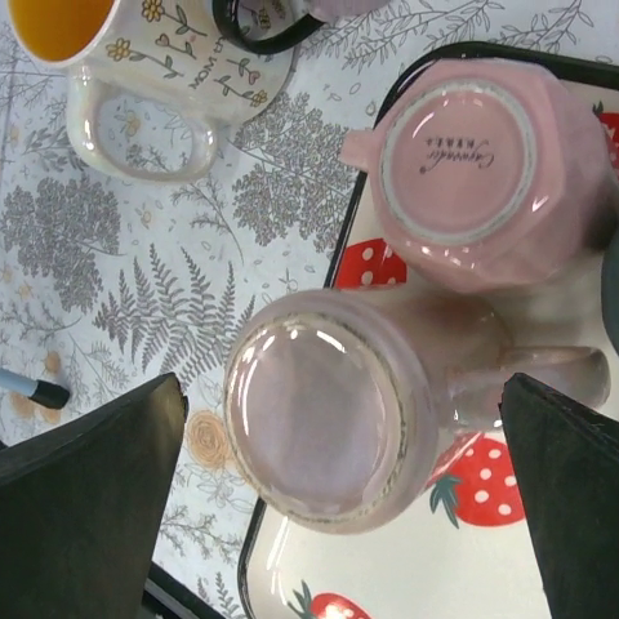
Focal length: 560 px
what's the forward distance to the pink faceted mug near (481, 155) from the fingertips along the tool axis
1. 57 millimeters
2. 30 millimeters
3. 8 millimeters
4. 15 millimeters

1

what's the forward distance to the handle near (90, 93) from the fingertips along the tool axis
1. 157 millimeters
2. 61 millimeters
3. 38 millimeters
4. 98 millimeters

1

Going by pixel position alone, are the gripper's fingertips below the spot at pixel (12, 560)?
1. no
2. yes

1

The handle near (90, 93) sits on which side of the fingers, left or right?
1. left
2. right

1

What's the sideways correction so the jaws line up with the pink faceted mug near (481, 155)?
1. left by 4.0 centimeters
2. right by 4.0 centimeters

2

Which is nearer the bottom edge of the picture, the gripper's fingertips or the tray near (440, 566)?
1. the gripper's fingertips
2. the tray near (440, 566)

2

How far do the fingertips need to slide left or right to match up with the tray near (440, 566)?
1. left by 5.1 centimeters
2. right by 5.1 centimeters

2

